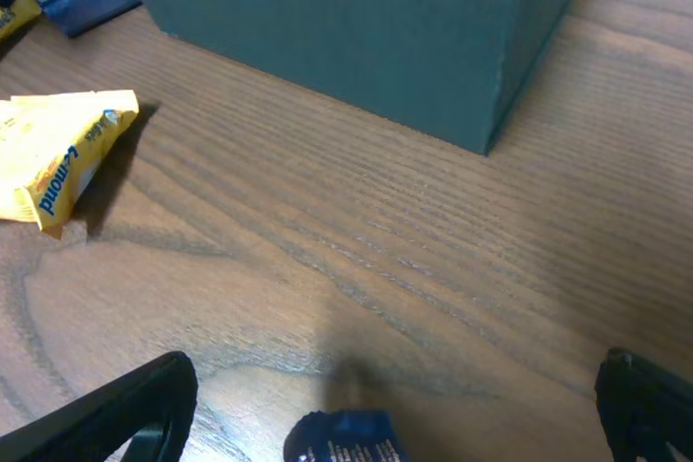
[request] To correct an aim that landed on the small blue packet near (x=347, y=435) when the yellow packet near (x=53, y=134) was the target, which way in the image should it move, right or left?
[reply] left
[request] Which way, left or right, should a helper shove the yellow packet near (x=53, y=134), as seen by the camera, so the gap between it and the gripper grows?
[reply] left
